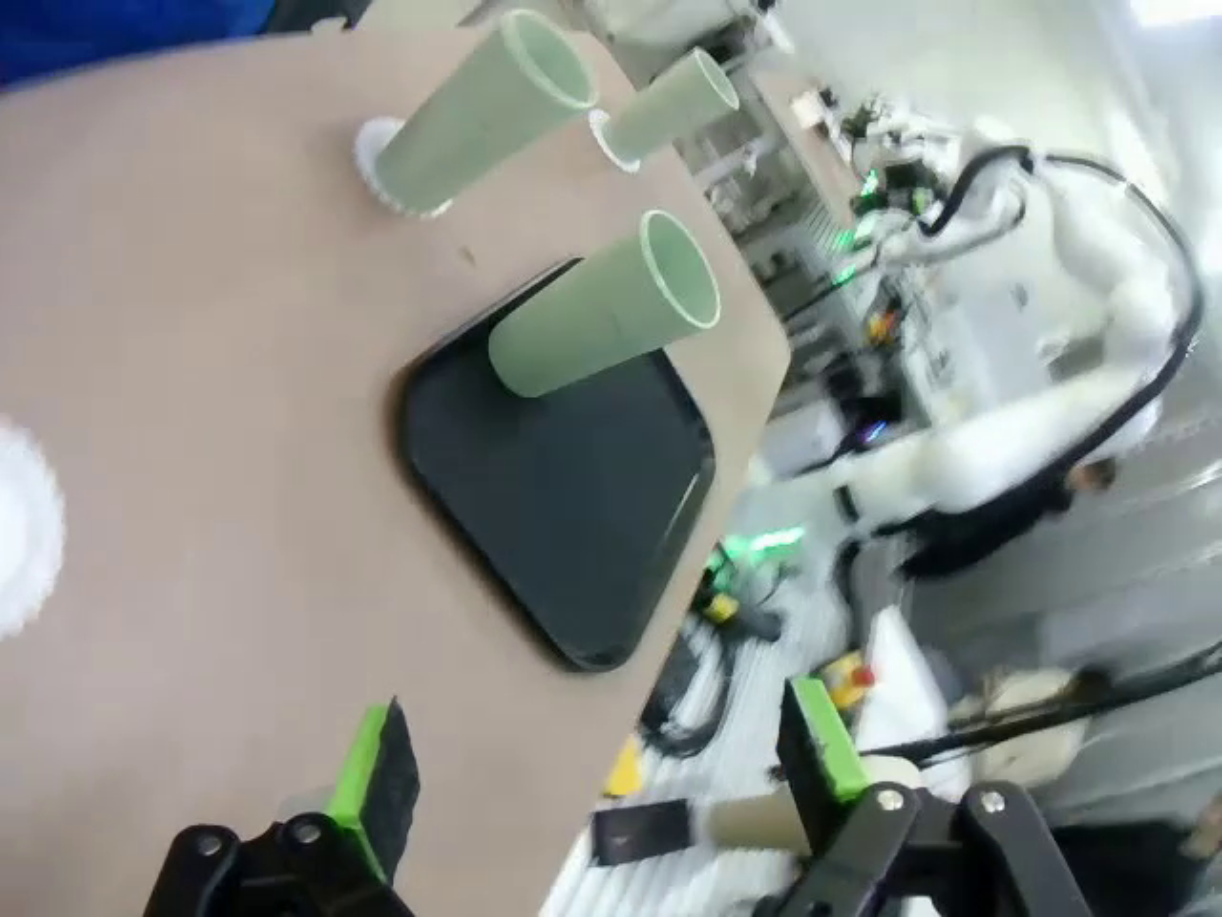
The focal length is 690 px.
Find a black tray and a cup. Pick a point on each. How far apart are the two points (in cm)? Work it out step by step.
Black tray: at (575, 488), depth ≈ 54.0 cm
Cup: at (642, 295), depth ≈ 41.6 cm
Gap in the image plane ≈ 13.1 cm
Depth gap = 54.0 − 41.6 = 12.4 cm
Distance = √(gap in the image plane² + depth gap²) = √(13.1² + 12.4²) = 18.0 cm
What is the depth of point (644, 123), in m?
0.75
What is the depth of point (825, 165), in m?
2.15
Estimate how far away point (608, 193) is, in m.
0.75
